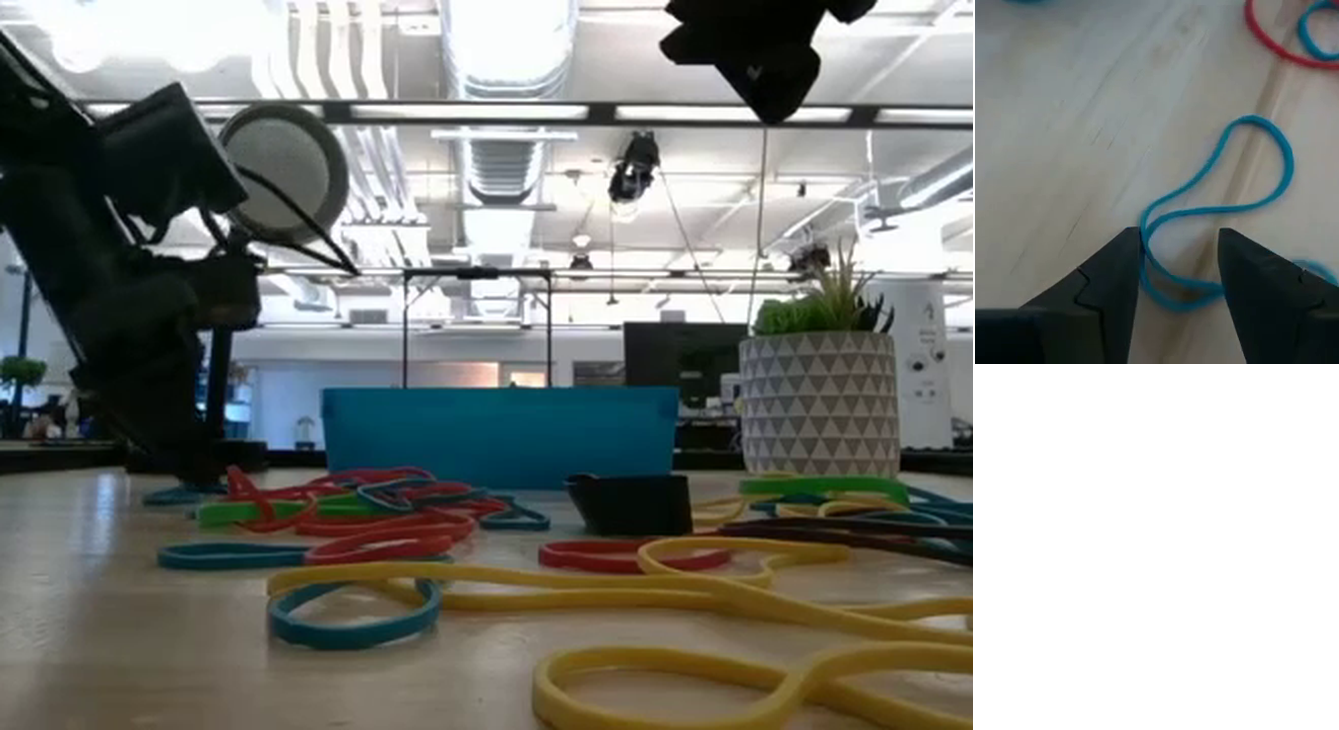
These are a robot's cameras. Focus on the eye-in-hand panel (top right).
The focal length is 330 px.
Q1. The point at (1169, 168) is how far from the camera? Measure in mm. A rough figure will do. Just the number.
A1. 106

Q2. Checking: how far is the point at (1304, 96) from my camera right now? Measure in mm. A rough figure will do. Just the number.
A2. 119

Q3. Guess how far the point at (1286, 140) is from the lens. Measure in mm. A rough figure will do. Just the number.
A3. 115

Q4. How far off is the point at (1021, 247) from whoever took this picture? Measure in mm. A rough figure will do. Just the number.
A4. 93

